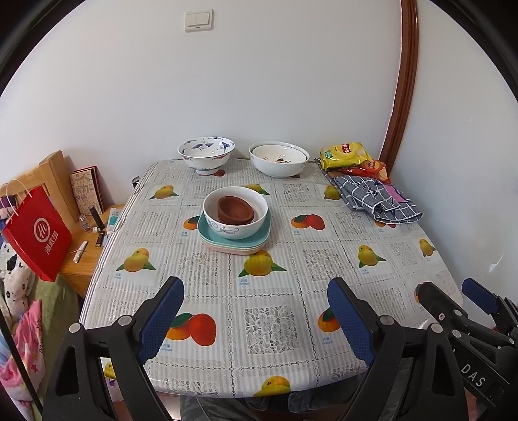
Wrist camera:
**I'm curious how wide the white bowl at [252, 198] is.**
around 12 centimeters

